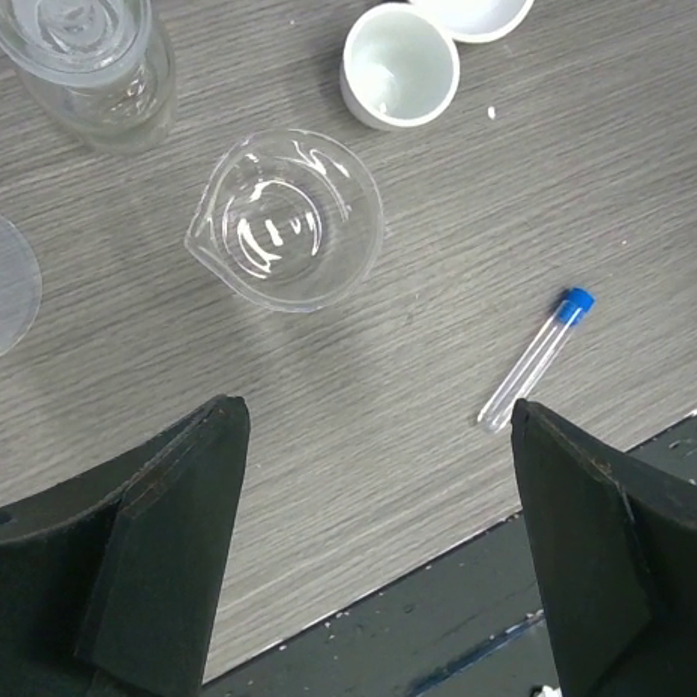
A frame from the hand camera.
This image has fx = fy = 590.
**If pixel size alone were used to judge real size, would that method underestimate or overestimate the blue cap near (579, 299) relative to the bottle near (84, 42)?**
underestimate

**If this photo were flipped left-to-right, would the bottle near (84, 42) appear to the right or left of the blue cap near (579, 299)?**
right

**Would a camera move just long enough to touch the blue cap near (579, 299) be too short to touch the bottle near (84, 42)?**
no

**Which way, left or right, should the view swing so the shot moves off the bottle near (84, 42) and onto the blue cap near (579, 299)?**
right

